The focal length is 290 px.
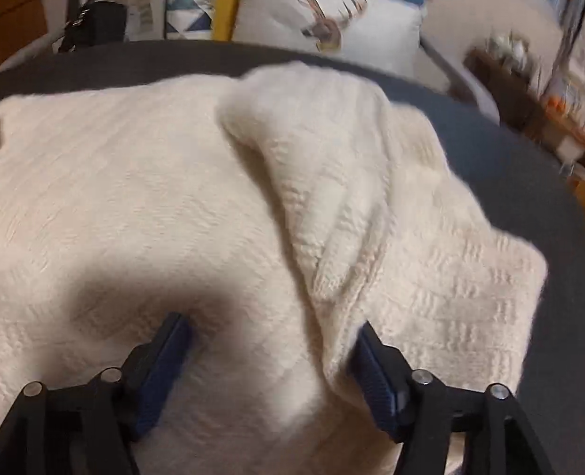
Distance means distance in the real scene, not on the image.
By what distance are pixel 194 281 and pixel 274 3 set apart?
30.14 inches

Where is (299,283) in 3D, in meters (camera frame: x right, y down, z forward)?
(0.003, 0.019, 0.121)

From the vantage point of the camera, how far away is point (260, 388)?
3.72 inches

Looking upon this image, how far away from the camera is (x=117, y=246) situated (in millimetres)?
115

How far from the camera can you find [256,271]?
12.1 cm

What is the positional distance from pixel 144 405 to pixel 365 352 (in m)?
0.070

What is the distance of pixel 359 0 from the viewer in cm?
56.5

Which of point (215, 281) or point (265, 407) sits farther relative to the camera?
point (215, 281)

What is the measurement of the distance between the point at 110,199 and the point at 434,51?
82.9 centimetres

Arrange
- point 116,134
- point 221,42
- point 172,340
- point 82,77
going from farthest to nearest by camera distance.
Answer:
point 221,42, point 82,77, point 116,134, point 172,340

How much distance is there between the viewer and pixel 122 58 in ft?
0.872

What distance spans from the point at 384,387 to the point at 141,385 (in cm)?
6.7

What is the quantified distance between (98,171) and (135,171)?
2.5 cm

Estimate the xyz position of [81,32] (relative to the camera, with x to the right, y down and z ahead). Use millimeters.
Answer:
(-581, -595, 503)

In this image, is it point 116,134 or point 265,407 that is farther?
point 116,134

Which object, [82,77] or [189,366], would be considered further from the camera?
[82,77]

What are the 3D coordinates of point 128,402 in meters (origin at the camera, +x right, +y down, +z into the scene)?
(-0.043, 0.045, 0.060)

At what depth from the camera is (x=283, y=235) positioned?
13.3cm

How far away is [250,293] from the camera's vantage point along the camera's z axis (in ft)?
0.377

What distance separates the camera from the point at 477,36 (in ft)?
2.693

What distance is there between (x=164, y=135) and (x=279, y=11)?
0.665 meters

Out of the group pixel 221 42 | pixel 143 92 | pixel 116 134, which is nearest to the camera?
pixel 116 134

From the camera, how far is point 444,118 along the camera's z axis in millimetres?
276
